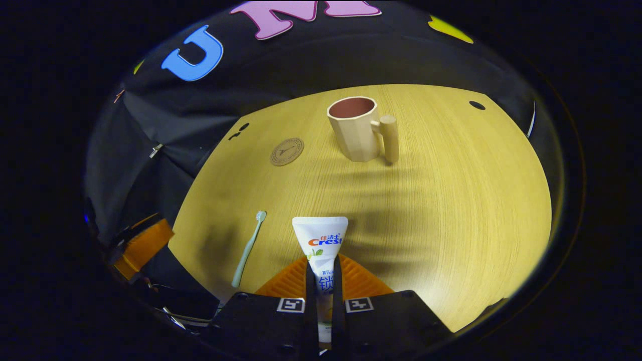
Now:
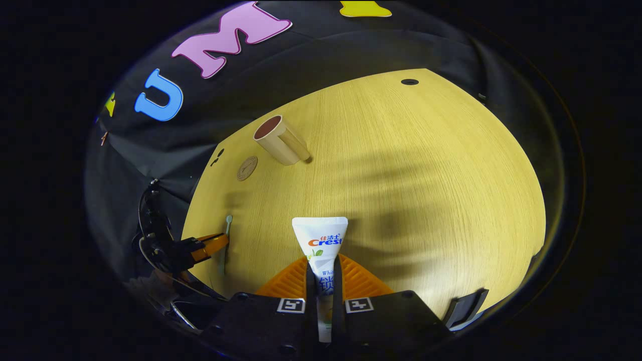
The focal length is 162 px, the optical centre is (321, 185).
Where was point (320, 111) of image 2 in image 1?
[387, 106]
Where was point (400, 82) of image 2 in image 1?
[465, 102]
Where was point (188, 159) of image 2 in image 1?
[202, 128]
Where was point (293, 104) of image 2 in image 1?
[346, 91]
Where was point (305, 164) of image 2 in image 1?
[378, 163]
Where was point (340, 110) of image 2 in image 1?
[412, 112]
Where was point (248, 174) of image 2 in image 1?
[289, 159]
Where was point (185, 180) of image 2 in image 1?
[193, 151]
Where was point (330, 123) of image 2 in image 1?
[404, 123]
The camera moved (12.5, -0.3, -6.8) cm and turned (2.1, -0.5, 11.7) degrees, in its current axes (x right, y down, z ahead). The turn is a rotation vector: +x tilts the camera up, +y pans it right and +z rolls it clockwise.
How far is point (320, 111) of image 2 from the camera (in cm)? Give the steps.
Same point in image 1: (387, 106)
Lens distortion: too large to triangulate
Estimated depth: about 42.0 cm
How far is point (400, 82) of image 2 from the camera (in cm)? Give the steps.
Same point in image 1: (465, 102)
Lens distortion: too large to triangulate
Estimated depth: about 33.2 cm
